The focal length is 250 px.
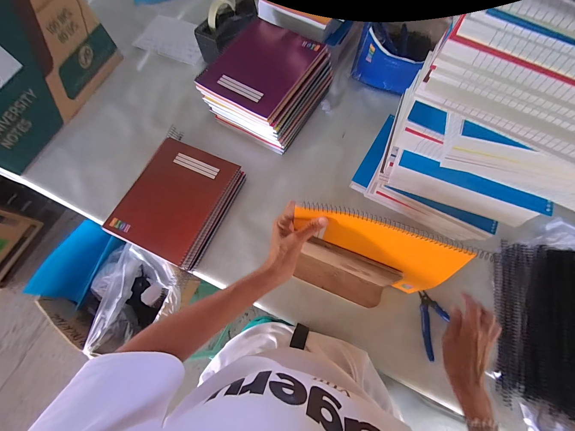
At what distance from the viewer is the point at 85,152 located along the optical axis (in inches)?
24.12

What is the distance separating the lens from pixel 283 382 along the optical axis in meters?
0.244

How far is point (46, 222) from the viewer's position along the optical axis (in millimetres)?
1313

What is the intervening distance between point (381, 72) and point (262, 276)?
0.552m

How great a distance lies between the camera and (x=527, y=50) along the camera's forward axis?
0.211m

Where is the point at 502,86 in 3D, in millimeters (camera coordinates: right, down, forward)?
(192, -115, 226)

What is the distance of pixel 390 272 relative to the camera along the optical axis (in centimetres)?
42.3

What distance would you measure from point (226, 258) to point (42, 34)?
1.981 ft

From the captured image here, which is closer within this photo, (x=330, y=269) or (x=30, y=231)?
(x=330, y=269)

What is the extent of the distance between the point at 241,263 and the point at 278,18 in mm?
614

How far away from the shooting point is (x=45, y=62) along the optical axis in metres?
0.551

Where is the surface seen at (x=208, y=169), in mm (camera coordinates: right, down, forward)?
(-175, -101, 562)

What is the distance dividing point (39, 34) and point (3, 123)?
199 mm

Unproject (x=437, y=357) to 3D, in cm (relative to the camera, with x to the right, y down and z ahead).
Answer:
(26.8, 25.4, 45.4)

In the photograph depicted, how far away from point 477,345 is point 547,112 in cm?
35.0

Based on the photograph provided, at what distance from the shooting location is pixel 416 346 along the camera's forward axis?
1.547ft

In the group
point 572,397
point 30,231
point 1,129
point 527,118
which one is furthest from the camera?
point 30,231

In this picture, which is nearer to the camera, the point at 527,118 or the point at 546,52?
the point at 546,52

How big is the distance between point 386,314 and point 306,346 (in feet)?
0.626

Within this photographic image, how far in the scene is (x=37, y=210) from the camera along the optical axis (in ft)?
4.153

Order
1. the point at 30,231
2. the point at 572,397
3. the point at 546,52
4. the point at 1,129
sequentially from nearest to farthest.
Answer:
the point at 546,52
the point at 572,397
the point at 1,129
the point at 30,231

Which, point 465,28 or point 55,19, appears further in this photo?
point 55,19

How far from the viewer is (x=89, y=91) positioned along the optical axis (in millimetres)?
648
